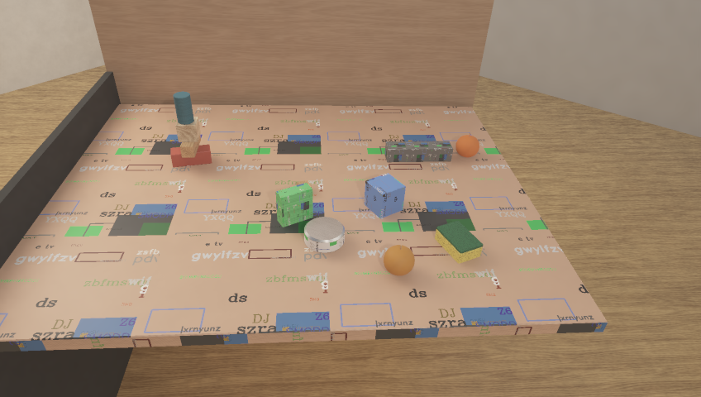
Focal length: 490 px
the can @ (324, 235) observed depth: 1006 mm
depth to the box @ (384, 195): 1082 mm
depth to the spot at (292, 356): 1642 mm
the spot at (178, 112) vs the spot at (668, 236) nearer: the spot at (178, 112)
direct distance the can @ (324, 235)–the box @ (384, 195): 170 mm
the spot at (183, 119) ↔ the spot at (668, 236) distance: 2164 mm
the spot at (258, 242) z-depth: 1032 mm
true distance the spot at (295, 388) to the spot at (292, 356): 122 mm
